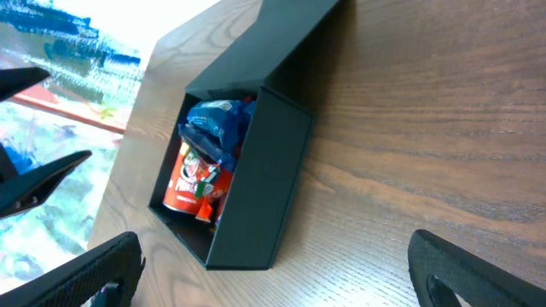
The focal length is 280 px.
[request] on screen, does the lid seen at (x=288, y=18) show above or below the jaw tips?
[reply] above
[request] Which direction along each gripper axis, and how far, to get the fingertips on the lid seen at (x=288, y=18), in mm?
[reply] right: 22, up: 81 and forward: 336
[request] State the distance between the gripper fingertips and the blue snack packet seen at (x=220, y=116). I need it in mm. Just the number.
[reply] 208
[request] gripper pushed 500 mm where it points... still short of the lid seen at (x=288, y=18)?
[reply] nope
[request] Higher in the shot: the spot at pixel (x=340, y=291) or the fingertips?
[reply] the fingertips
